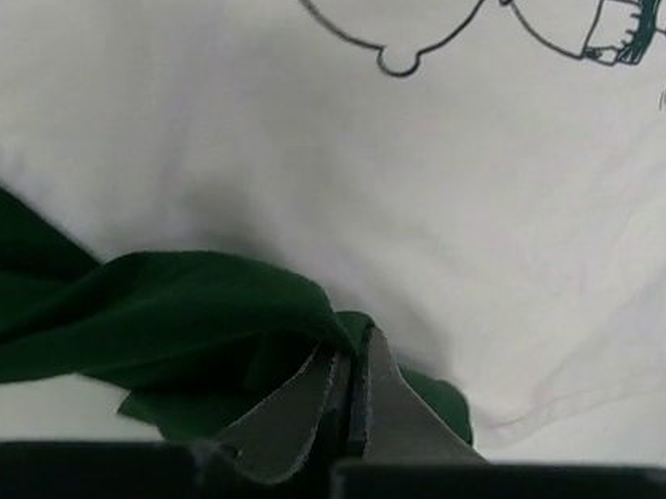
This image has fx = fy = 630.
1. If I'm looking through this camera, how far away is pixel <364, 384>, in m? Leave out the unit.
0.10
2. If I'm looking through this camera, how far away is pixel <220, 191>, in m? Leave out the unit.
0.21
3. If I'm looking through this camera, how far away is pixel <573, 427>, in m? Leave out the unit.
0.37
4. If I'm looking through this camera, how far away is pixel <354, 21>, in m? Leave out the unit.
0.21
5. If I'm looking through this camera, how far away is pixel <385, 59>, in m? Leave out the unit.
0.22
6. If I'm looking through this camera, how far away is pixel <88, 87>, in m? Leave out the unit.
0.18
